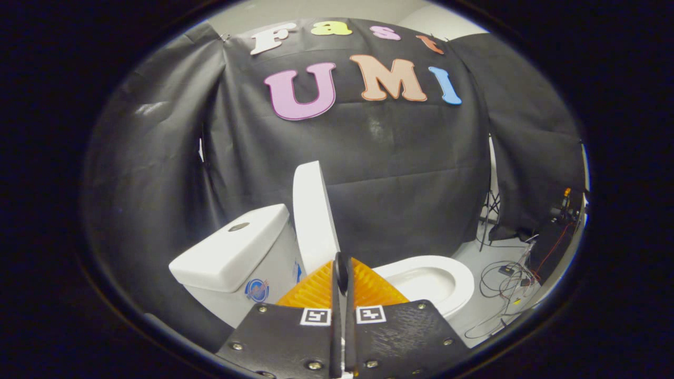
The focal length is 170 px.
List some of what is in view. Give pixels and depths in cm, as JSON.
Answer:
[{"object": "cistern", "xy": [231, 252], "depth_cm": 16.9}]

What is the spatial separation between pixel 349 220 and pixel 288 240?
1.337ft

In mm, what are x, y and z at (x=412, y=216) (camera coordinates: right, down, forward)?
(337, 110, 761)

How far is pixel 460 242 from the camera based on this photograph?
2.823 ft

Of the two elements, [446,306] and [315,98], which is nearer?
[446,306]

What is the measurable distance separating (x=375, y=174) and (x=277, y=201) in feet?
1.429

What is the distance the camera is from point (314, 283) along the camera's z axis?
0.334 feet

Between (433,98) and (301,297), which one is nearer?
(301,297)

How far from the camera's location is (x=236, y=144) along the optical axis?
59.8cm

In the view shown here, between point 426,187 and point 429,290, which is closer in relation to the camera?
point 429,290

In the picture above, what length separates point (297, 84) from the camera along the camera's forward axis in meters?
0.587

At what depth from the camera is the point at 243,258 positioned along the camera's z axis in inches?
6.86

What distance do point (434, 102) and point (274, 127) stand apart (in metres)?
0.796

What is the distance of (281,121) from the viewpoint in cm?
63.2

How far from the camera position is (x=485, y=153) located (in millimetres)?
745

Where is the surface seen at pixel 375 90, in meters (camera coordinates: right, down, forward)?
(0.154, -0.538, 0.620)

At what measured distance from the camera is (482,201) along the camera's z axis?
83.1 centimetres

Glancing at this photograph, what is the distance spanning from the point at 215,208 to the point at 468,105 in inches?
57.03
